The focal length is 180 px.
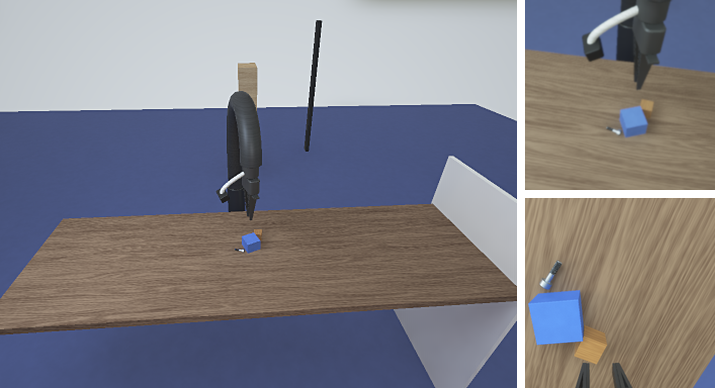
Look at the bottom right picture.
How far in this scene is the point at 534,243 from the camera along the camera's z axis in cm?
20.1

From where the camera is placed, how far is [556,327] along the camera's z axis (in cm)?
18.8

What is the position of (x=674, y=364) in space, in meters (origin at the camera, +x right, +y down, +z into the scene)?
(0.082, 0.112, 0.282)

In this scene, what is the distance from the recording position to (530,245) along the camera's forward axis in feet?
0.659

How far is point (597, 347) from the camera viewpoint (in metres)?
0.216

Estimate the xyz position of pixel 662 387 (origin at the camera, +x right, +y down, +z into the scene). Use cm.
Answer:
(6.8, 15.4, 29.1)

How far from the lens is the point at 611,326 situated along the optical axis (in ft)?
0.811

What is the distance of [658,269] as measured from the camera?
0.780 feet

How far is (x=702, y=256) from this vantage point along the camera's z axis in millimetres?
243

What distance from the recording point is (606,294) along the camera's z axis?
23.4 cm

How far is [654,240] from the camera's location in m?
0.227
